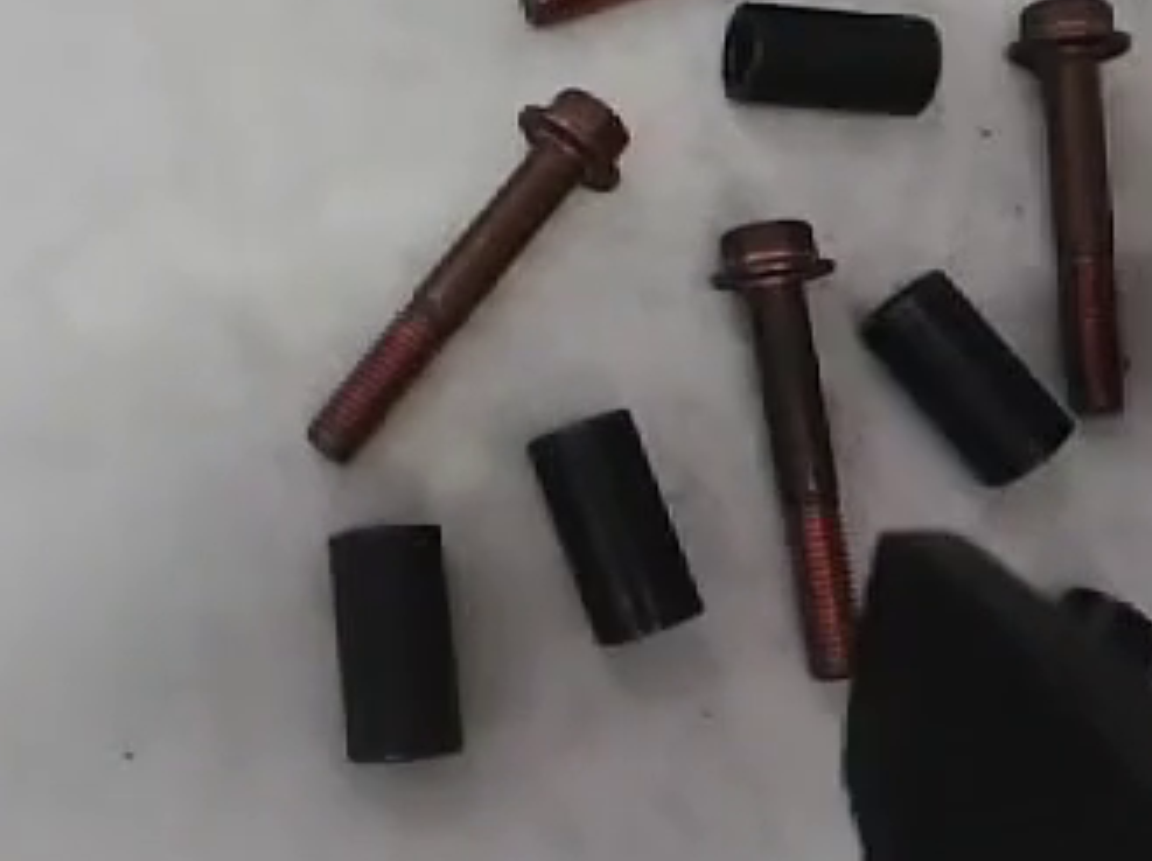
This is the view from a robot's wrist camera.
Q1. Any idea how wide the sleeve is?
A1. 0.7 inches

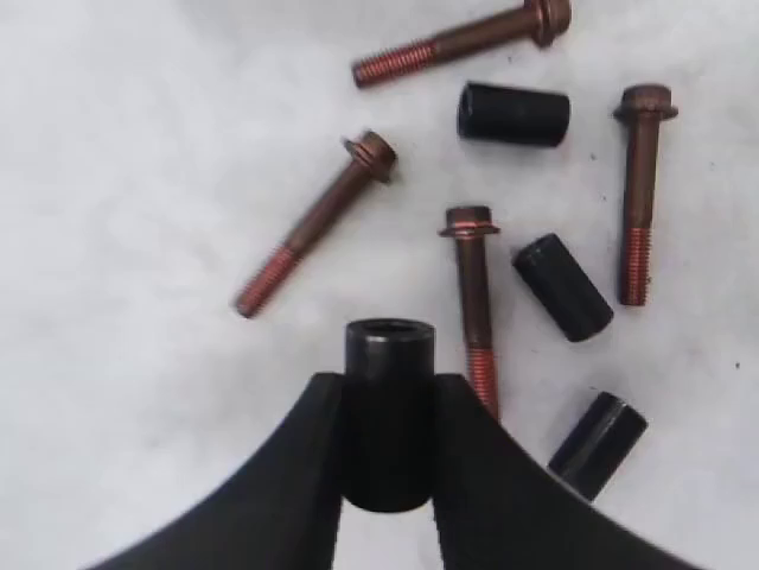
Q2. Any idea how wide the sleeves is?
A2. 0.7 inches

